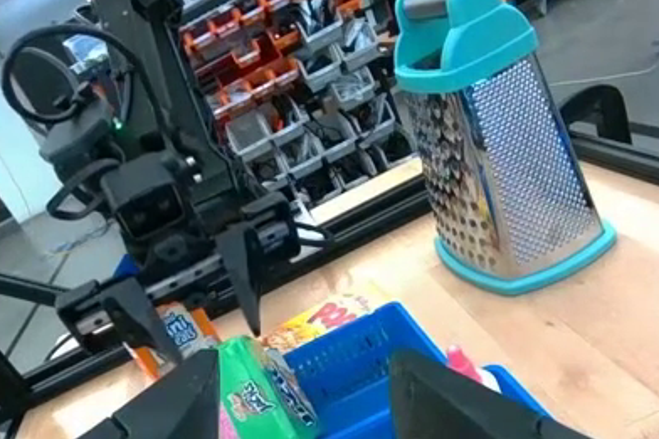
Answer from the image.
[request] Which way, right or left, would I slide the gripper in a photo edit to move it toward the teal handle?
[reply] right
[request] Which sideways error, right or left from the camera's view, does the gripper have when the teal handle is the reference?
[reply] left
